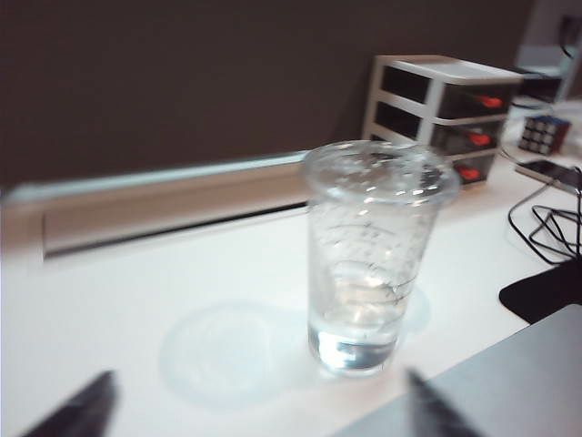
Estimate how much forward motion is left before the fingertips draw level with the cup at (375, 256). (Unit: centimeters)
Something like 13.2 centimeters.
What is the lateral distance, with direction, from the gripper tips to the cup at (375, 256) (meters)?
0.052 meters to the right.
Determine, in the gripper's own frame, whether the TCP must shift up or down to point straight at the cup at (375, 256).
It's down in the gripper's frame.
